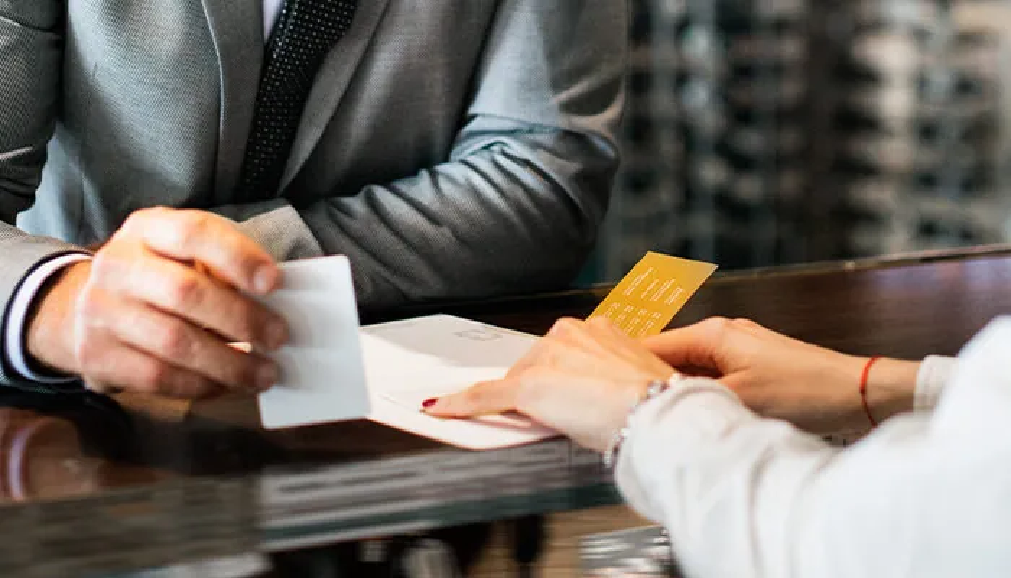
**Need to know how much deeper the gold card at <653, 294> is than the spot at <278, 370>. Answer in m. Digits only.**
0.23

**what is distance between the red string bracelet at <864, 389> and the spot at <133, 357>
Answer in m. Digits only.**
0.49

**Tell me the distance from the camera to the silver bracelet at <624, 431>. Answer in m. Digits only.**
1.33

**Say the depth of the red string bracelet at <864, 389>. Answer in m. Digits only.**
1.46

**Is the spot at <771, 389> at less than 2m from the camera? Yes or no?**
yes

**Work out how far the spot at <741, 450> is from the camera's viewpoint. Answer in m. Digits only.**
1.30

